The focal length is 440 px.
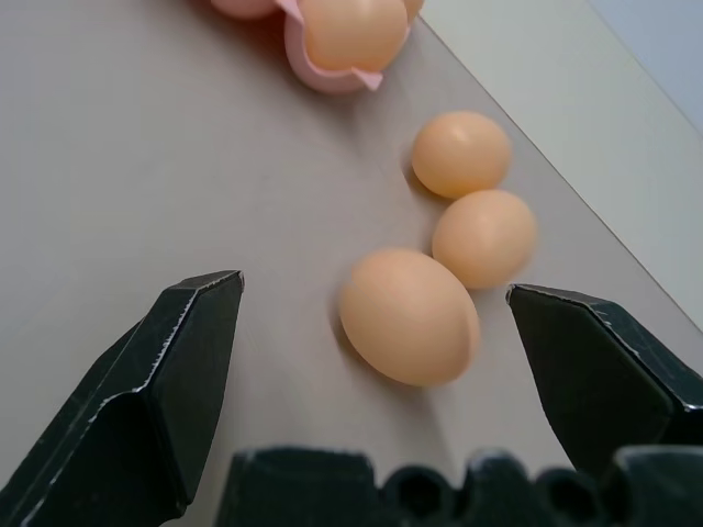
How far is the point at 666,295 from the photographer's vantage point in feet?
0.92

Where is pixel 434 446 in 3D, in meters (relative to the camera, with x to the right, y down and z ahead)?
(0.029, 0.060, 0.140)

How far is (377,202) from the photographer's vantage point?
18.2 centimetres

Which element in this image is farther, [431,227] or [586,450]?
[431,227]

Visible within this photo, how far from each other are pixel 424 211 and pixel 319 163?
0.05 metres

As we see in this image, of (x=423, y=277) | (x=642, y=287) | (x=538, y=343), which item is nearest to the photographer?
(x=538, y=343)

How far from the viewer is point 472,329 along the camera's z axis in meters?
0.14

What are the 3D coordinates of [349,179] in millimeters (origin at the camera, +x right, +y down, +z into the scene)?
(2, -34, 180)

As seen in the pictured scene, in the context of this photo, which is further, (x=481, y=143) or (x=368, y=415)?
(x=481, y=143)

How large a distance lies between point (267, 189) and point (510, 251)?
9.4 centimetres

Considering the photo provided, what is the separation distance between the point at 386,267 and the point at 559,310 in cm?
6.0

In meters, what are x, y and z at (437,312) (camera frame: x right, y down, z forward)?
(0.027, 0.015, 0.129)

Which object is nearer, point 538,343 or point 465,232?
point 538,343

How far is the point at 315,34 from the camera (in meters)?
0.16

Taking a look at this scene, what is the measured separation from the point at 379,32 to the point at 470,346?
124 millimetres

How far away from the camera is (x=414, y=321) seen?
127 mm

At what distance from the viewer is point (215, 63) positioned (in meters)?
0.17

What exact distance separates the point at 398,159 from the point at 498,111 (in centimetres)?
11.3

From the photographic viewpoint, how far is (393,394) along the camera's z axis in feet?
0.47

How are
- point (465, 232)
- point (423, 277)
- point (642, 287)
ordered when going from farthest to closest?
1. point (642, 287)
2. point (465, 232)
3. point (423, 277)

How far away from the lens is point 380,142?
0.20 m

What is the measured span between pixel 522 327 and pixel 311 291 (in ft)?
0.23

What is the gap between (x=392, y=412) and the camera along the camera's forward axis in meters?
0.14
